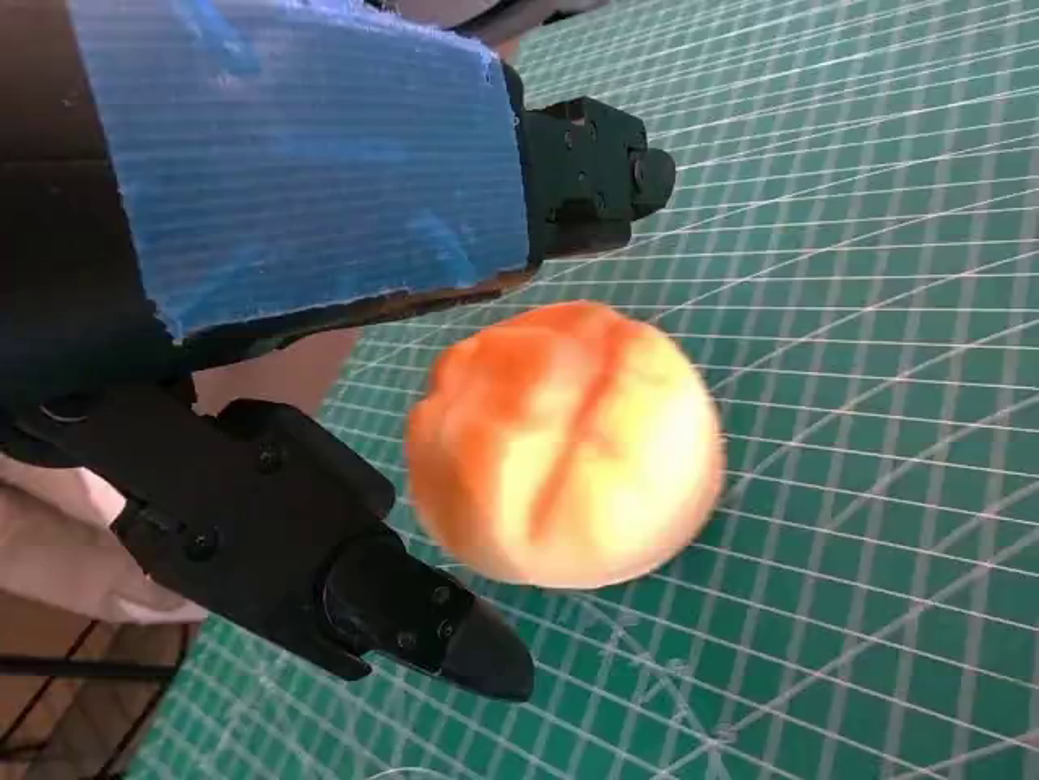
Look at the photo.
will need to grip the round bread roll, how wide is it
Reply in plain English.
roughly 7.2cm

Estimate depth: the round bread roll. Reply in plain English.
Depth: 13.4cm.

